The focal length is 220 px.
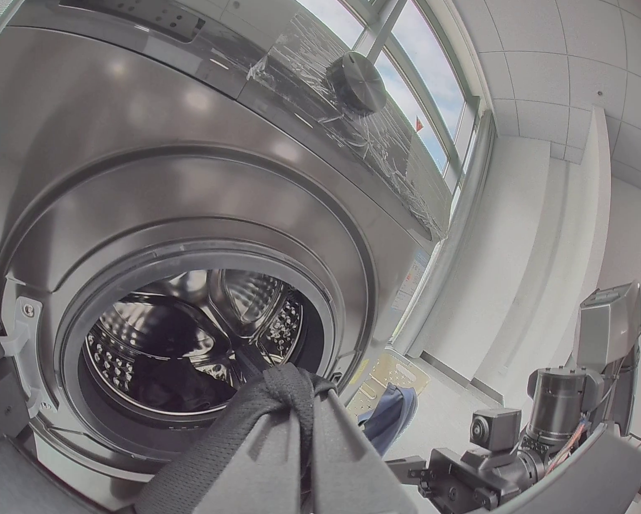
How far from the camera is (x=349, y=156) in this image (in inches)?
7.52

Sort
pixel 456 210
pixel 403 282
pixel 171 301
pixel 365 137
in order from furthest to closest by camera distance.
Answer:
1. pixel 456 210
2. pixel 171 301
3. pixel 403 282
4. pixel 365 137

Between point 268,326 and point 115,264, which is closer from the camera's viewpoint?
point 115,264

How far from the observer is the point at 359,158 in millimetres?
198

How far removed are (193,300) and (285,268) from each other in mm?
357

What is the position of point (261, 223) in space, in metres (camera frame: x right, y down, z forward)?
(-0.049, -0.028, 0.176)

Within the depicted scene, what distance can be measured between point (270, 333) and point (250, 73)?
572 millimetres

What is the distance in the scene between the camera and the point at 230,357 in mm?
533

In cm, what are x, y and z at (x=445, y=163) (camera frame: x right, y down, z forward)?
(128.1, -94.8, 196.2)

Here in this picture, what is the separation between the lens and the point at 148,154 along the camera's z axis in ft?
0.346

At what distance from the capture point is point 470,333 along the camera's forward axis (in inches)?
75.37

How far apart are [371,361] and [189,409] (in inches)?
12.97

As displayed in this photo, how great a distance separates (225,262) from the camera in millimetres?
160

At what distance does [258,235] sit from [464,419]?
6.264 feet

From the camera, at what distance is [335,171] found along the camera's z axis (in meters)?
0.190

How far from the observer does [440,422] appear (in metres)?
1.068

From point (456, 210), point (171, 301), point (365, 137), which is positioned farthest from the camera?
point (456, 210)

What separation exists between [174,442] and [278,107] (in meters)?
0.414

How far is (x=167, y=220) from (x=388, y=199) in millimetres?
223

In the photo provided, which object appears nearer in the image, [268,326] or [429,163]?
[429,163]

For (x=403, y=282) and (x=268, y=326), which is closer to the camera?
(x=403, y=282)

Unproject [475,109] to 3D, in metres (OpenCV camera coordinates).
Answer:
(1.822, -1.695, 1.923)

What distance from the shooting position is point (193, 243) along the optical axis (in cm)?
14.2
